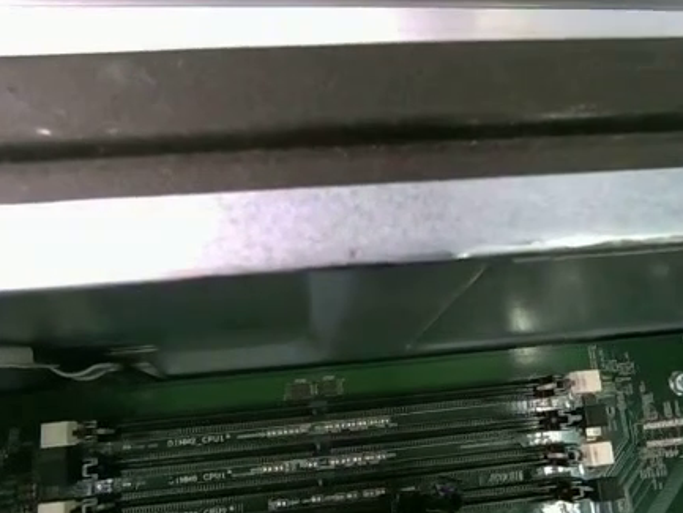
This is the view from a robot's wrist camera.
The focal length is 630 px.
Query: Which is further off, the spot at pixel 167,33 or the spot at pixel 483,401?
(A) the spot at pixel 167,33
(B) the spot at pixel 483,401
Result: (A) the spot at pixel 167,33
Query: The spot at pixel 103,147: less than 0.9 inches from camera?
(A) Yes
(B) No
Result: (B) No
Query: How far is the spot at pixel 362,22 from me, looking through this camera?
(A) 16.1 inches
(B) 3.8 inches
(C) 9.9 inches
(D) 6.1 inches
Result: (C) 9.9 inches
